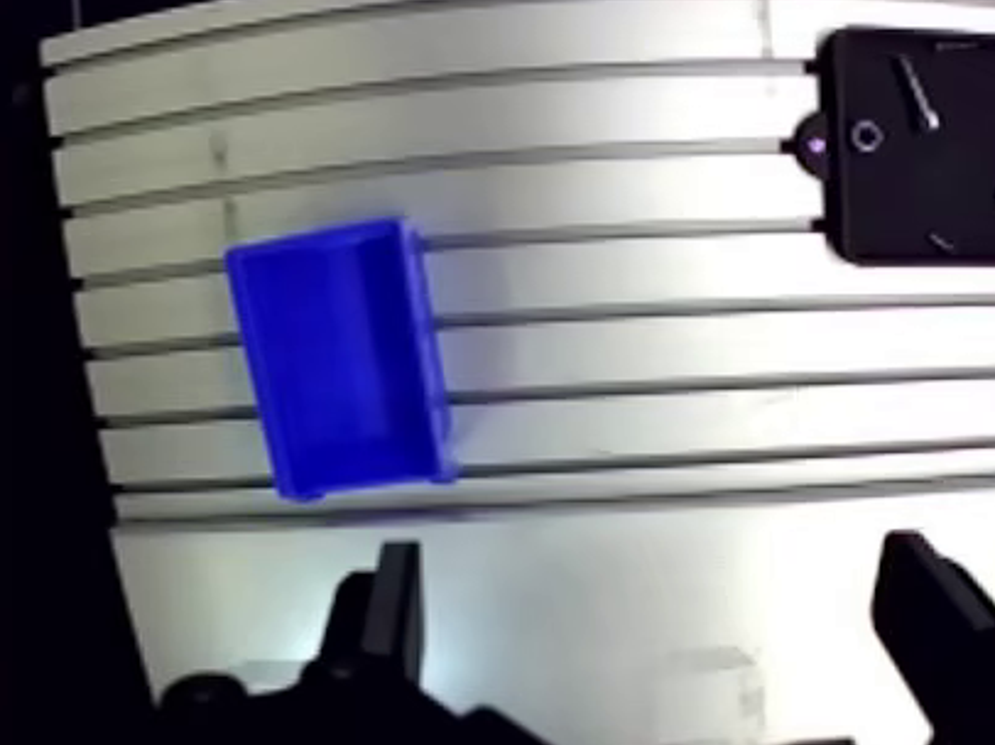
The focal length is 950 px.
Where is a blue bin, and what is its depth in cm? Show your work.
Location: (329, 292)
Opposite edges: (254, 379), (435, 346)
Apparent size = sqrt((435 - 254)**2 + (379 - 346)**2) = 184 px
Physical size ~ 10.7 cm
Distance from the camera = focal length * physical size / apparent size = 950 * 10.7 / 184 = 55.2 cm
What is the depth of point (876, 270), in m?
0.555
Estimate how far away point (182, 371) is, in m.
0.609
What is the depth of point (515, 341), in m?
0.587
